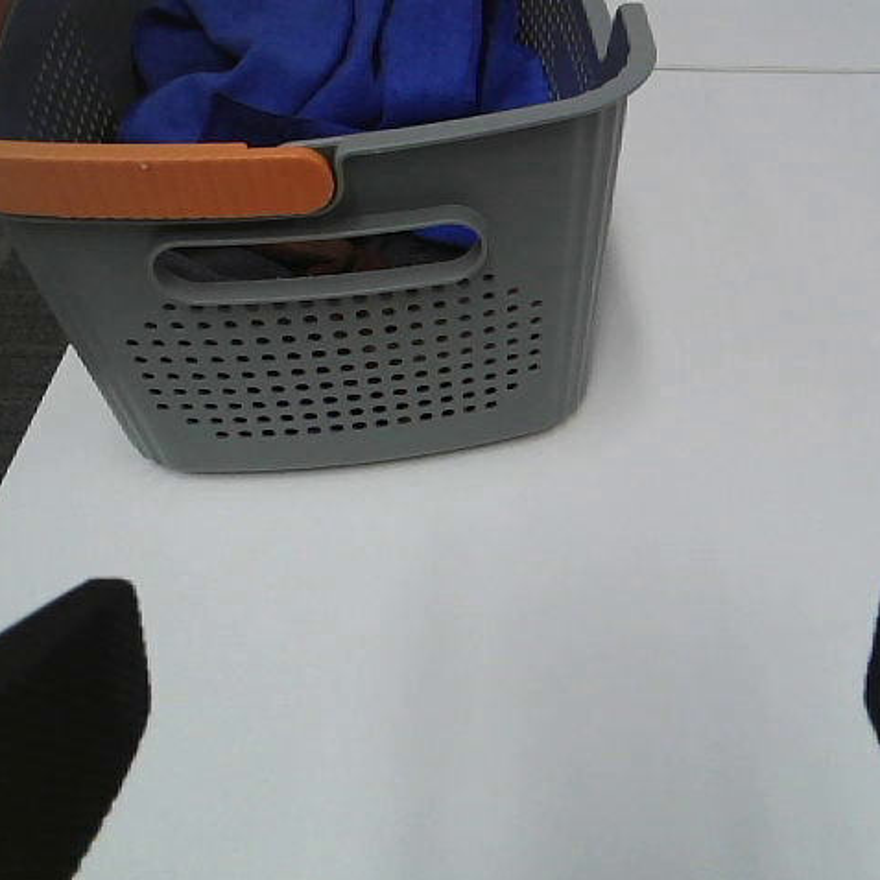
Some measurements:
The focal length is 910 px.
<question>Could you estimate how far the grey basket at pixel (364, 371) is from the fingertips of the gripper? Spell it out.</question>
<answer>Two hundred seventy-eight millimetres.</answer>
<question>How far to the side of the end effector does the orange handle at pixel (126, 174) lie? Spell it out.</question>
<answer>One hundred eighteen millimetres to the left.</answer>
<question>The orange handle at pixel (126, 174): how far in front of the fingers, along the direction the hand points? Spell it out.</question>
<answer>One hundred ninety-seven millimetres.</answer>
